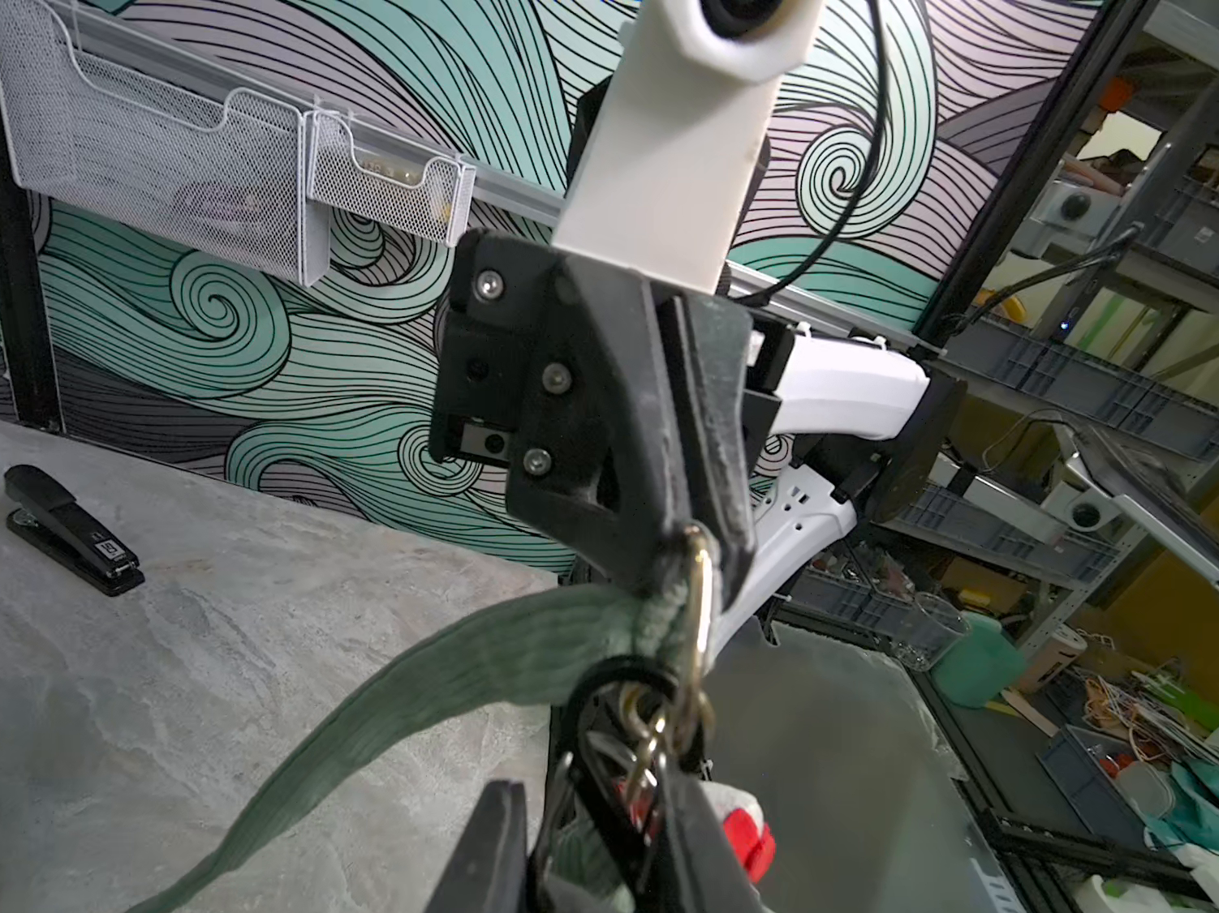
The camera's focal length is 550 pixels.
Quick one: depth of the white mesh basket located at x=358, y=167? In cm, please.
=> 51.2 cm
